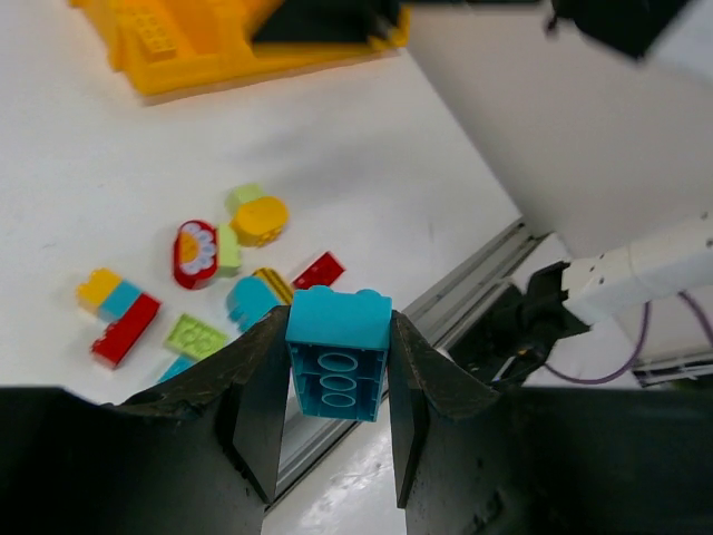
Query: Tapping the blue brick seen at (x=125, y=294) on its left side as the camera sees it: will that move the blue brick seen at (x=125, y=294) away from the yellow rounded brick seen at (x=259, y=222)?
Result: no
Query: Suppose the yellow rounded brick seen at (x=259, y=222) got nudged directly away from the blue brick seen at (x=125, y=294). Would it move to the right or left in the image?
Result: right
